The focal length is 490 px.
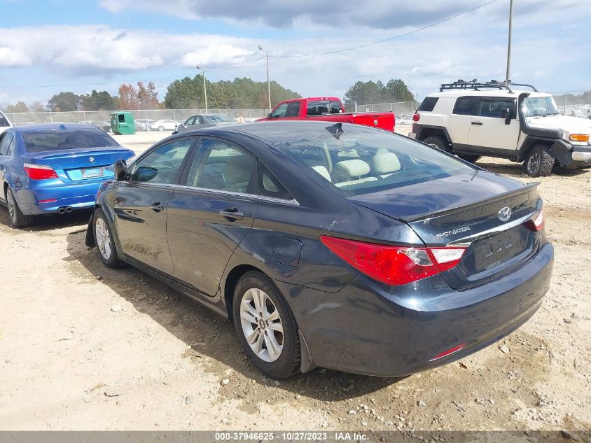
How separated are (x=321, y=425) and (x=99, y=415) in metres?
1.35

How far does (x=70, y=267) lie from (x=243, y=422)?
3.78 metres

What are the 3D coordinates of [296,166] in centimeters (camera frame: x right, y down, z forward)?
(1, -35, 312)

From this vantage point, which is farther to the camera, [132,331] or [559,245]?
[559,245]

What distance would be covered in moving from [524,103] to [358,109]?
33.5 meters

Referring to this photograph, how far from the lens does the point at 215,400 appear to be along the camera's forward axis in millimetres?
3035

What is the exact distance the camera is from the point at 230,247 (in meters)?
3.28

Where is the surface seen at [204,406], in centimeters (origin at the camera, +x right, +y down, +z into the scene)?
(-56, 114, 298)

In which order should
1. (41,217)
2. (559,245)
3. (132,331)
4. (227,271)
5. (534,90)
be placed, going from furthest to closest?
1. (534,90)
2. (41,217)
3. (559,245)
4. (132,331)
5. (227,271)

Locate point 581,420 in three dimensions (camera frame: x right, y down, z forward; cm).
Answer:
(158, 110, 269)

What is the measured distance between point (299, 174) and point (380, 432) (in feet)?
5.12

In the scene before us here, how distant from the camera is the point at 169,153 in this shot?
175 inches

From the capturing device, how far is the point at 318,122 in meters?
4.22

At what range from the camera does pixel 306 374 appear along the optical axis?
3.28 m

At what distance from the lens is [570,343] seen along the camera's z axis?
11.5ft

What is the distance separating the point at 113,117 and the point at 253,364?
125ft

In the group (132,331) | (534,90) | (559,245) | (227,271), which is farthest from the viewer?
(534,90)

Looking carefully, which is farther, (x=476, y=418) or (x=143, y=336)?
(x=143, y=336)

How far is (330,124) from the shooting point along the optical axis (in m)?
3.91

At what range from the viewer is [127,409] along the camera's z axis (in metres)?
3.00

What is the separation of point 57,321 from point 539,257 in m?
3.87

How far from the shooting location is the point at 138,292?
485 centimetres

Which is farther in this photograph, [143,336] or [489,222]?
[143,336]
